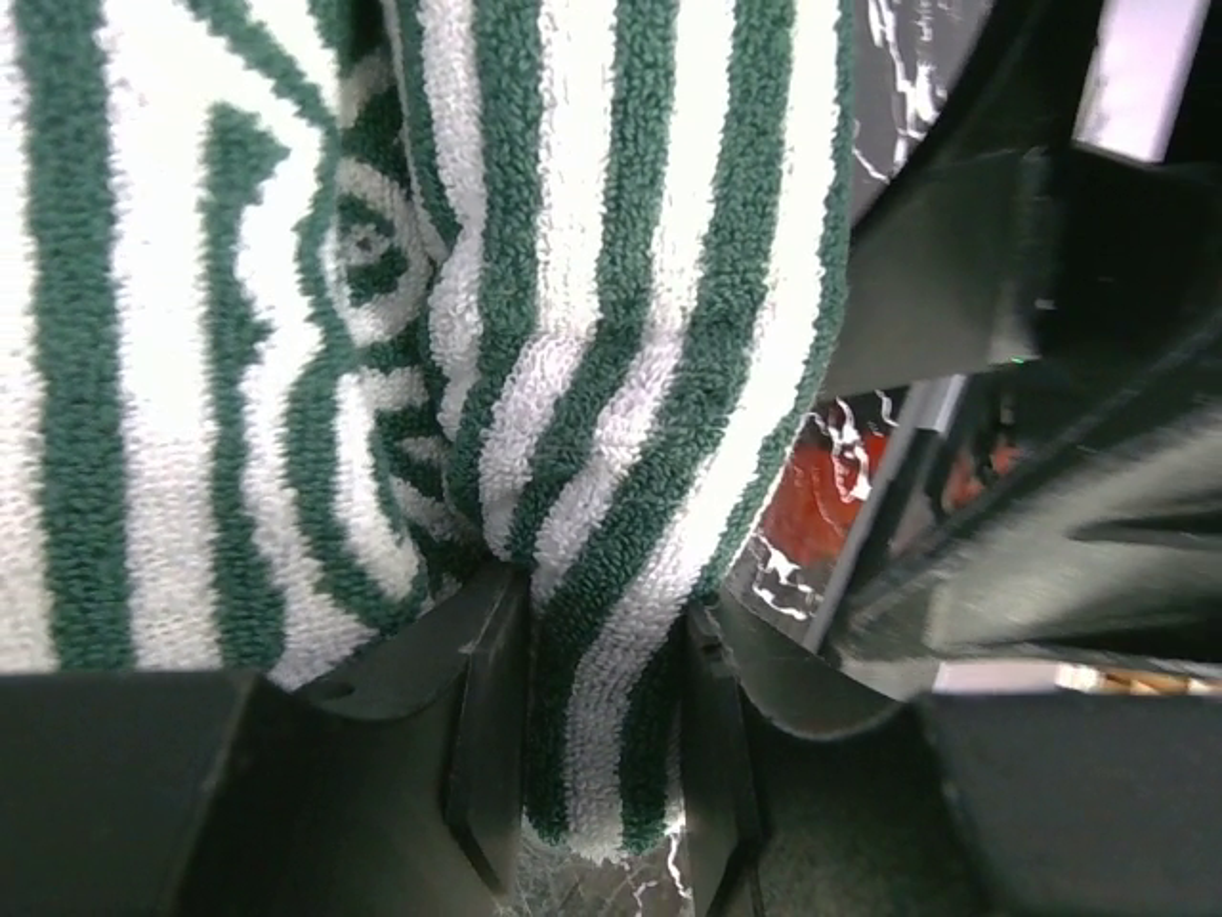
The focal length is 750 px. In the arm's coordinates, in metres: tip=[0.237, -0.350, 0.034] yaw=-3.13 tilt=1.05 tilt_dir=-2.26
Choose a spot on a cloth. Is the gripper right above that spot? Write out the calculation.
Cloth: at (396, 291)
Going straight down, the gripper lands at: (604, 562)
Offset right in the image ~ -0.034 m
Offset up in the image ~ 0.051 m
Image right, in the arm's axes = (cos(yaw), sin(yaw)) = (cos(-3.13), sin(-3.13)) = (-1.000, -0.012)
Image up, in the arm's axes = (-sin(yaw), cos(yaw)) = (0.012, -1.000)
Move = offset right * image right + offset up * image up = -0.034 * (-1.000, -0.012) + 0.051 * (0.012, -1.000) = (0.035, -0.051) m
New position = tip + move = (0.237, -0.350) + (0.035, -0.051) = (0.272, -0.401) m
Length of the move = sqrt(0.035**2 + (-0.051)**2) = 0.062 m
Lined up (within 0.02 m)? 0.062 >= 0.02, so no
